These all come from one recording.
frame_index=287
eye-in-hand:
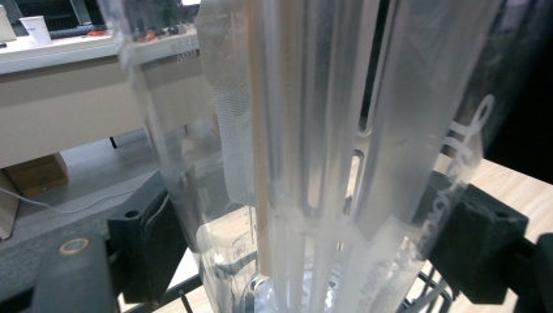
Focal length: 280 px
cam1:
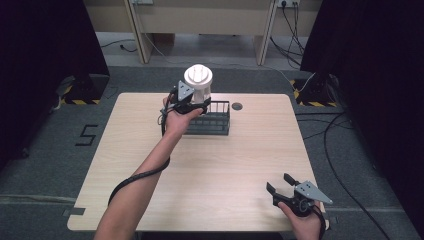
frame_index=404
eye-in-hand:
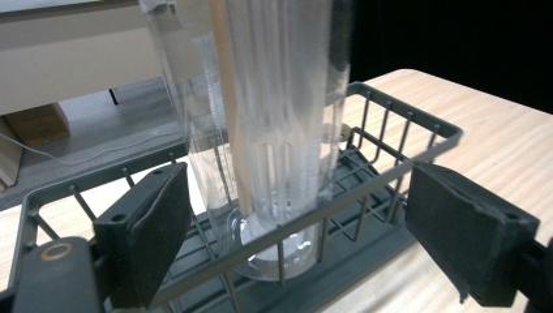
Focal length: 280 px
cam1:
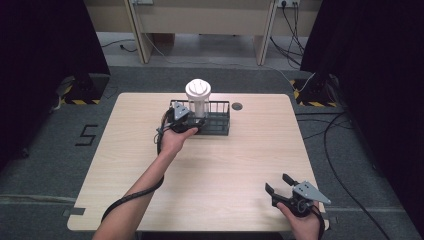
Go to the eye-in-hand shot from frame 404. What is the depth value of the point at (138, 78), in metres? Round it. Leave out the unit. 1.4
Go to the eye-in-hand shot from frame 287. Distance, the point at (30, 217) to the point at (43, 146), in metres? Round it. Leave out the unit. 0.4
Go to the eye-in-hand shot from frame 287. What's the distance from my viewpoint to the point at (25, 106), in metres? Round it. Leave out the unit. 1.2
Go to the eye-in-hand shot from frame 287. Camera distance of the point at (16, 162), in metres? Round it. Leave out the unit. 1.3
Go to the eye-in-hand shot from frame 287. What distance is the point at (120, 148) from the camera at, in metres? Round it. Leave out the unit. 2.0
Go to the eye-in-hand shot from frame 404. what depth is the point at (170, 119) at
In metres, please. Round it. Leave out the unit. 1.8
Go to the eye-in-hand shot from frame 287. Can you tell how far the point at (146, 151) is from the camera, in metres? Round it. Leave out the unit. 1.9
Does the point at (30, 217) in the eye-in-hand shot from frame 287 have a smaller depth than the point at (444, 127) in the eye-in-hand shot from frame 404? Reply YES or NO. NO
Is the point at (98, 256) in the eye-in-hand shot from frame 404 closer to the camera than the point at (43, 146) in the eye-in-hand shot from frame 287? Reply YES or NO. YES
